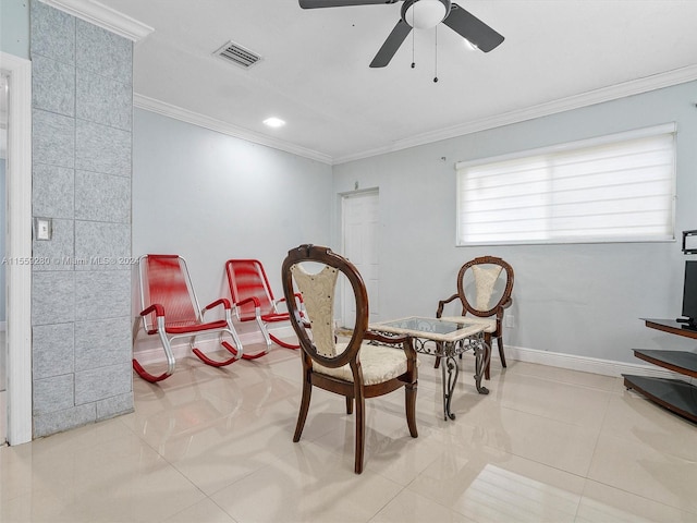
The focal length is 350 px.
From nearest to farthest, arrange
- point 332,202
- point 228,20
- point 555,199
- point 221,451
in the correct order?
point 221,451
point 228,20
point 555,199
point 332,202

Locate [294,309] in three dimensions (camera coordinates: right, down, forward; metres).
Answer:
(-0.30, 0.27, 1.92)

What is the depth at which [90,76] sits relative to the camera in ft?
7.14

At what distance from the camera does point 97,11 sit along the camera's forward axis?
215cm

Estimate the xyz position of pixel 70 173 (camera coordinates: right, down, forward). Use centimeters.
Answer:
(-166, -52, 210)

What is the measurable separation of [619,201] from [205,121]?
4160 mm

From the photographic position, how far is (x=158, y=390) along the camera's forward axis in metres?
2.76

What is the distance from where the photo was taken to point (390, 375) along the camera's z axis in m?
1.81

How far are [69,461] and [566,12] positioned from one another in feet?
12.4

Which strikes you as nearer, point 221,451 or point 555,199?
point 221,451

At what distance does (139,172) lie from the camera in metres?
3.39

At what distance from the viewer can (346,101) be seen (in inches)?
136

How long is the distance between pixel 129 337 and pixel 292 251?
1409mm

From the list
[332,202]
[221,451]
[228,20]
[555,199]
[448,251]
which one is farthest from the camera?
[332,202]

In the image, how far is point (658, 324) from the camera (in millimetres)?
2514

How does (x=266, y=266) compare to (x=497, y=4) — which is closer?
(x=497, y=4)

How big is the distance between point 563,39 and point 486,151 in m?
1.47

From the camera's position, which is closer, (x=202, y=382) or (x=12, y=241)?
(x=12, y=241)

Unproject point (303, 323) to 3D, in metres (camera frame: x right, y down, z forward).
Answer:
(-0.26, 0.35, 2.01)

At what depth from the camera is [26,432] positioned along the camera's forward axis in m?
1.93

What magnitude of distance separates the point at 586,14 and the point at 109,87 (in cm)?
306

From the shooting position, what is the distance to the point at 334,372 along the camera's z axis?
1831 mm

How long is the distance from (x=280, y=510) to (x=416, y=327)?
1552 millimetres
